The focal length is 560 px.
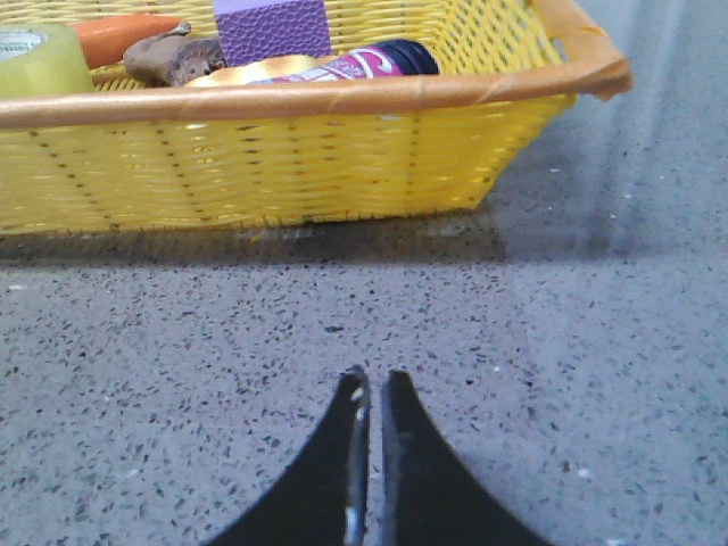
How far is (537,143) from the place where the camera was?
29.1cm

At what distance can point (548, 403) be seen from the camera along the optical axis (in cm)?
16.1

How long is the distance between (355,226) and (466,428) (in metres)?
0.108

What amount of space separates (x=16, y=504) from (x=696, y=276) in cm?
22.4

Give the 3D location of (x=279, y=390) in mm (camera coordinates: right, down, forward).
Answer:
(-27, 40, 170)

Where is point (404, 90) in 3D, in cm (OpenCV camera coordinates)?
(1.0, -4.8, 15.6)

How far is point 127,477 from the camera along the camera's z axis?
150mm

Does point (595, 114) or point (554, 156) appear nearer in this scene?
point (554, 156)

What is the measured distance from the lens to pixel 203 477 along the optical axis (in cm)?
14.9

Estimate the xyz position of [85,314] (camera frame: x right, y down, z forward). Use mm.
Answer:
(-103, 19, 204)

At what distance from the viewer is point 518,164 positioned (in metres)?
0.275

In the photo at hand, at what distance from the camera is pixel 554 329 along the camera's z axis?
0.184 meters

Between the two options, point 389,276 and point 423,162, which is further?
point 389,276

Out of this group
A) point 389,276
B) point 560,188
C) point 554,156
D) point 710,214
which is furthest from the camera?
point 554,156

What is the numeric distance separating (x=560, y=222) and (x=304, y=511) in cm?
19.2

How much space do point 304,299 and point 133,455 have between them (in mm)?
75

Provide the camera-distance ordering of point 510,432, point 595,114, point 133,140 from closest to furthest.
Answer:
point 510,432 → point 133,140 → point 595,114

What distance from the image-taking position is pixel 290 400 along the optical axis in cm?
16.7

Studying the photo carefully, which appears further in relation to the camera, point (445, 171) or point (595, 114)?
point (595, 114)

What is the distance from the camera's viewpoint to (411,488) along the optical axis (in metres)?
0.073

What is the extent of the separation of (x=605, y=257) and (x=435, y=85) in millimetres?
103

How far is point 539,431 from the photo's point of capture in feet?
0.505

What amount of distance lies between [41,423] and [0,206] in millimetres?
98
